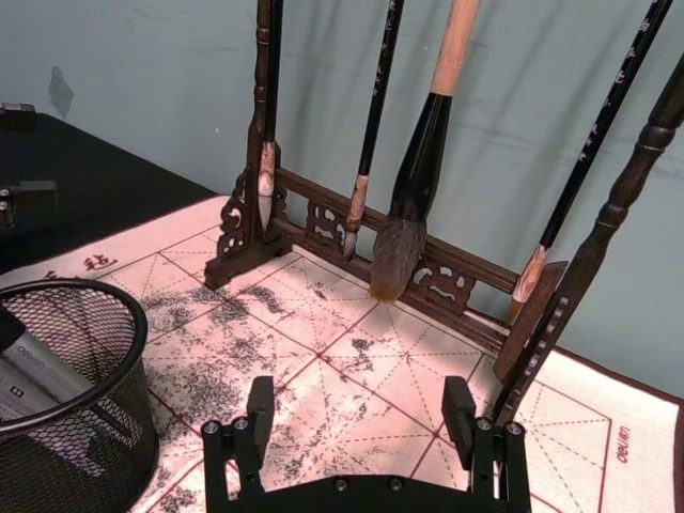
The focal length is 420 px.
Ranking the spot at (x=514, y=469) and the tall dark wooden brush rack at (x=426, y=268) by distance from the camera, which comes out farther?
The tall dark wooden brush rack at (x=426, y=268)

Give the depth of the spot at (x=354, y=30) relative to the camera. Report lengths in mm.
359 millimeters

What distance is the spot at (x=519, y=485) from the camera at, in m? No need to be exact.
0.12 meters

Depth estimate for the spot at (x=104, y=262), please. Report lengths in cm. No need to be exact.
37 centimeters

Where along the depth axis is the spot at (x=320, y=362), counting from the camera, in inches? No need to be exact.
12 inches

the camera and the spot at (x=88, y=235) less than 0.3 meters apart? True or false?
False

